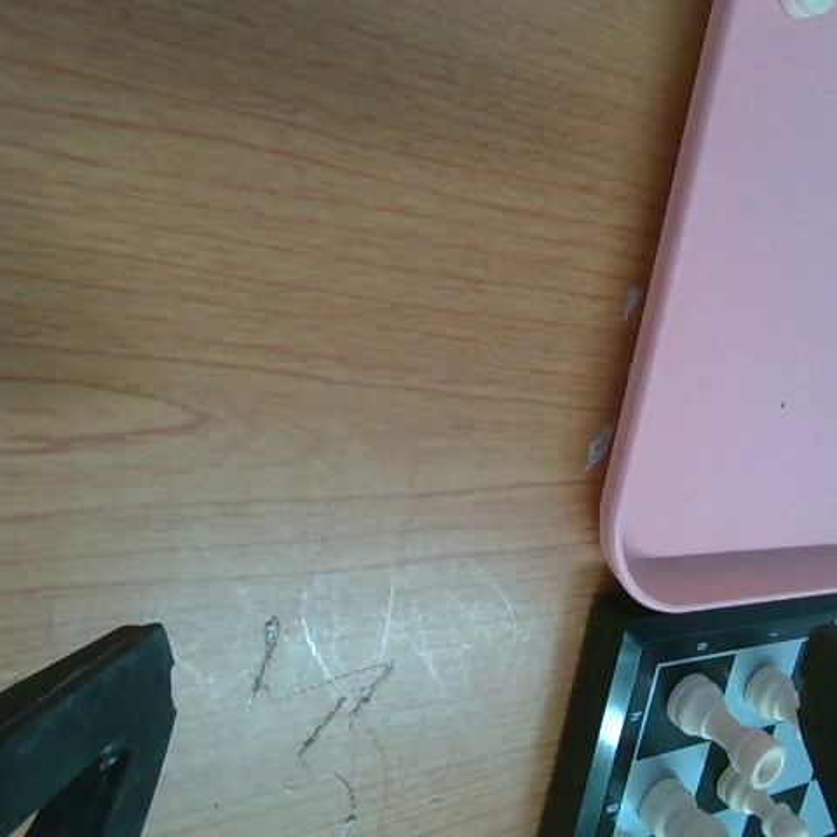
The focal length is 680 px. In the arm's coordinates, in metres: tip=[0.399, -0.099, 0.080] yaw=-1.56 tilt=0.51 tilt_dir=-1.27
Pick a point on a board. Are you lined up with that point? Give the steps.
Board: at (621, 745)
Spot straight below the gripper: (344, 500)
Error right in the image: about 0.072 m
Error up in the image: about -0.086 m
Image right, in the arm's axes = (cos(yaw), sin(yaw)) = (cos(-1.56), sin(-1.56)) = (0.011, -1.000)
Image up, in the arm's axes = (-sin(yaw), cos(yaw)) = (1.000, 0.011)
Move = error right * image right + error up * image up = 0.072 * (0.011, -1.000) + (-0.086) * (1.000, 0.011) = (-0.085, -0.073) m
Target = tip + move = (0.399, -0.099) + (-0.085, -0.073) = (0.314, -0.172) m
Length of the move = sqrt((-0.085)^2 + (-0.073)^2) = 0.112 m
Lined up (within 0.02 m)? 0.112 >= 0.02, so no
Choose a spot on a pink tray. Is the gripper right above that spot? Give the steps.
Pink tray: at (834, 417)
Spot straight below the gripper: (344, 500)
Error right in the image: about 0.161 m
Error up in the image: about -0.003 m
Image right, in the arm's axes = (cos(yaw), sin(yaw)) = (cos(-1.56), sin(-1.56)) = (0.011, -1.000)
Image up, in the arm's axes = (-sin(yaw), cos(yaw)) = (1.000, 0.011)
Move = error right * image right + error up * image up = 0.161 * (0.011, -1.000) + (-0.003) * (1.000, 0.011) = (-0.001, -0.161) m
Target = tip + move = (0.399, -0.099) + (-0.001, -0.161) = (0.398, -0.260) m
Length of the move = sqrt((-0.001)^2 + (-0.161)^2) = 0.161 m
Lined up (within 0.02 m)? 0.161 >= 0.02, so no
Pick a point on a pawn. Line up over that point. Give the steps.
Pawn: at (694, 707)
Spot straight below the gripper: (344, 500)
Error right in the image: about 0.091 m
Error up in the image: about -0.074 m
Image right, in the arm's axes = (cos(yaw), sin(yaw)) = (cos(-1.56), sin(-1.56)) = (0.011, -1.000)
Image up, in the arm's axes = (-sin(yaw), cos(yaw)) = (1.000, 0.011)
Move = error right * image right + error up * image up = 0.091 * (0.011, -1.000) + (-0.074) * (1.000, 0.011) = (-0.073, -0.092) m
Target = tip + move = (0.399, -0.099) + (-0.073, -0.092) = (0.326, -0.191) m
Length of the move = sqrt((-0.073)^2 + (-0.092)^2) = 0.117 m
Already lined up (within 0.02 m)? 0.117 >= 0.02, so no
